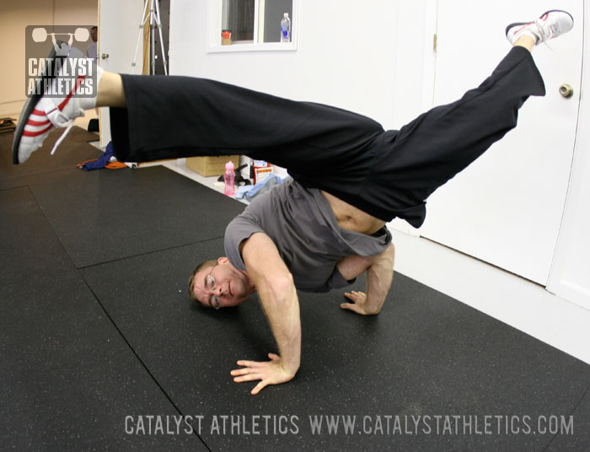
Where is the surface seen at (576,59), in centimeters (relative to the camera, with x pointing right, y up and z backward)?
(125, 74, -204)

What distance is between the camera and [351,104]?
10.5 ft

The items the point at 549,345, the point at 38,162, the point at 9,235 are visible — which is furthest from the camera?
the point at 38,162

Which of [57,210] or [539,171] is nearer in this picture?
[539,171]

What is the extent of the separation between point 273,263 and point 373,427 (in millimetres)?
607

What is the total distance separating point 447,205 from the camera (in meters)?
2.73

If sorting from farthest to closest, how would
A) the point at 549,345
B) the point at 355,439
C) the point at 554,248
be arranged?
the point at 554,248 > the point at 549,345 > the point at 355,439

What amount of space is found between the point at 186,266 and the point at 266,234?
919 mm

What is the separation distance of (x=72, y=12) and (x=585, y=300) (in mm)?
9876

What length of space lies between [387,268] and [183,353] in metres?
0.89

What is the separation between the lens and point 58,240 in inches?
109

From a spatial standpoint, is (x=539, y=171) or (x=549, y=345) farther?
(x=539, y=171)

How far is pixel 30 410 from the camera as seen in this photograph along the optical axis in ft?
4.82

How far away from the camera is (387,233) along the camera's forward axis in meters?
1.83

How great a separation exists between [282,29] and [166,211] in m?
1.76

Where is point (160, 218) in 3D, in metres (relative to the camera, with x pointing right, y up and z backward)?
(-0.94, 0.05, -3.20)

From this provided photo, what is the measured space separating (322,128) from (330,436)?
0.94 metres

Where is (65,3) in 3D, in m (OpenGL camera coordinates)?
(-4.42, 4.28, -8.83)

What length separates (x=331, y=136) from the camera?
1416mm

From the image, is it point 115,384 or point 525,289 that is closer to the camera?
point 115,384

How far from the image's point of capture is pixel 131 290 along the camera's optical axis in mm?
2225

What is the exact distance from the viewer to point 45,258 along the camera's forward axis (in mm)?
2529

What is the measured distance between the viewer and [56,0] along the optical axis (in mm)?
8742
